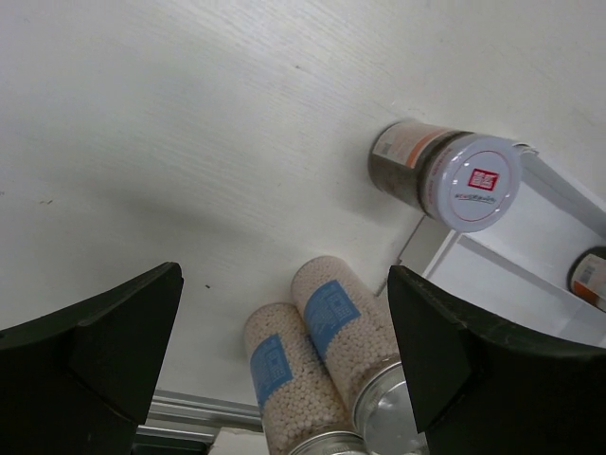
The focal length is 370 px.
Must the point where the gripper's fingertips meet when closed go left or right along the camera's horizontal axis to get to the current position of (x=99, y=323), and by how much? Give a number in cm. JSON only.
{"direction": "left", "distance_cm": 4.3}

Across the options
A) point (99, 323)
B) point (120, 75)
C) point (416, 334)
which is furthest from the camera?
point (120, 75)

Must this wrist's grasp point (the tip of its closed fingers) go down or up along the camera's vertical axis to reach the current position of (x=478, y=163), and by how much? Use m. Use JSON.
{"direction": "up", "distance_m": 0.057}

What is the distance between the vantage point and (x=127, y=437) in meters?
0.106

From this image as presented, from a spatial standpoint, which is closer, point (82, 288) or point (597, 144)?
point (82, 288)

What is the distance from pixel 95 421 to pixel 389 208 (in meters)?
0.277

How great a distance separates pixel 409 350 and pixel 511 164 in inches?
6.42

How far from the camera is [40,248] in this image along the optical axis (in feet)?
0.858

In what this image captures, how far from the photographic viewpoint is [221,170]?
0.903 ft

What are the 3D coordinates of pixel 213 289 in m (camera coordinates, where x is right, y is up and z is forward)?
(-0.068, -0.048, 0.309)

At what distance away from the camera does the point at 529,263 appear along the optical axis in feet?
1.262

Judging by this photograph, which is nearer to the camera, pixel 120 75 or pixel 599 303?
pixel 120 75

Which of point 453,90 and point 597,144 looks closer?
point 453,90

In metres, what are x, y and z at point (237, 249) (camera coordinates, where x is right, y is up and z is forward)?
(-0.047, -0.015, 0.301)

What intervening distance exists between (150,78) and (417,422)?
24.3cm

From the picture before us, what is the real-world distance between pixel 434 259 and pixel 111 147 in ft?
0.842

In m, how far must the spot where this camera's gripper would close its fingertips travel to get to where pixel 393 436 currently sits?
0.122

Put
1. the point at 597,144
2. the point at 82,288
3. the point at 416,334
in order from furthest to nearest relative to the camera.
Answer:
the point at 597,144
the point at 82,288
the point at 416,334

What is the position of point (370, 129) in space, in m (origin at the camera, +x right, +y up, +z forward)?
(0.059, 0.081, 0.294)

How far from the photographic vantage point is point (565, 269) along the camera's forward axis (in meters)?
0.403

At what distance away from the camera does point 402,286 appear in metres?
0.128

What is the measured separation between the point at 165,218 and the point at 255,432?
0.242 m

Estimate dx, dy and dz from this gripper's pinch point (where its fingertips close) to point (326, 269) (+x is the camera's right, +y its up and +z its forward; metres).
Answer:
(0.030, -0.015, 0.155)

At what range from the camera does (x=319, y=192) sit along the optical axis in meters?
0.302

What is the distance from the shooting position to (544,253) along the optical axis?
0.385m

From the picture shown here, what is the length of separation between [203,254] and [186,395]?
0.470 ft

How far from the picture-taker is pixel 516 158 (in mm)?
226
